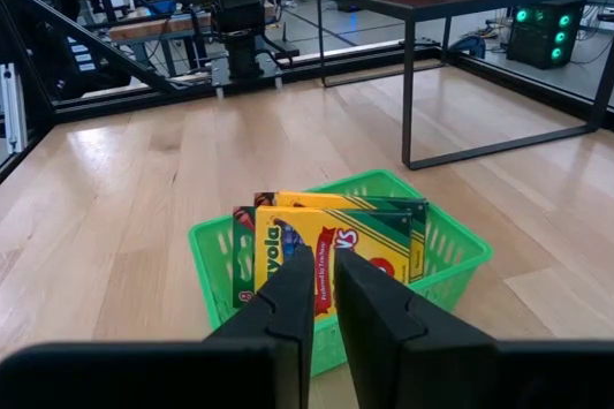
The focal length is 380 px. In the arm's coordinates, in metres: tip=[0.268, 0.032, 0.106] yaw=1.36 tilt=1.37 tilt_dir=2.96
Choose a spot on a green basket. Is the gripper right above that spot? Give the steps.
Green basket: pixel (459, 251)
Spot straight below the gripper: below the picture
Error right in the picture ≈ 0.078 m
Error up in the picture ≈ 0.086 m
Picture right, in the arm's axes = (cos(yaw), sin(yaw)) = (cos(1.36), sin(1.36)) = (0.209, 0.978)
Picture up, in the arm's axes = (-sin(yaw), cos(yaw)) = (-0.978, 0.209)
Move = error right · picture right + error up · picture up = 0.078 · (0.209, 0.978) + 0.086 · (-0.978, 0.209) = (-0.068, 0.094) m
Goal = tip + move = (0.268, 0.032) + (-0.068, 0.094) = (0.200, 0.126) m
Distance to move = √((-0.068)² + 0.094²) = 0.116 m
Lined up (within 0.02 m)? 0.116 ≥ 0.02, so no
